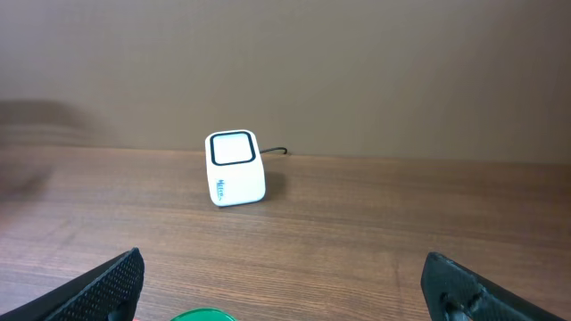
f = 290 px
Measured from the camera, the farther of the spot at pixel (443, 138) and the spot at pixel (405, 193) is the spot at pixel (443, 138).
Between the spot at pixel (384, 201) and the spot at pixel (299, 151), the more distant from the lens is the spot at pixel (299, 151).
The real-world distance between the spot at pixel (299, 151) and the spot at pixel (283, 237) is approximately 11.1 inches.
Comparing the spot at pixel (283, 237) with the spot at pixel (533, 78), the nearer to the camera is the spot at pixel (283, 237).
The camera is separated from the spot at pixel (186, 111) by 25.8 inches.
